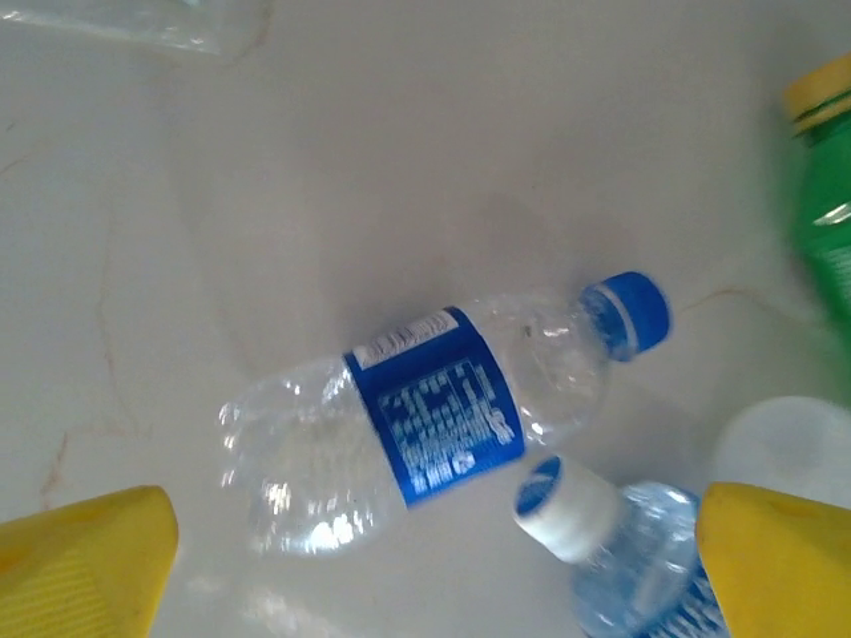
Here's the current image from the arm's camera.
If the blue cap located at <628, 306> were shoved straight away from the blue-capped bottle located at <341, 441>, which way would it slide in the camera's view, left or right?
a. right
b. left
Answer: a. right
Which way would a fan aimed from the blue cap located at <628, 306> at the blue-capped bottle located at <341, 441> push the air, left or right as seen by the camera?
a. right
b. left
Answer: b. left
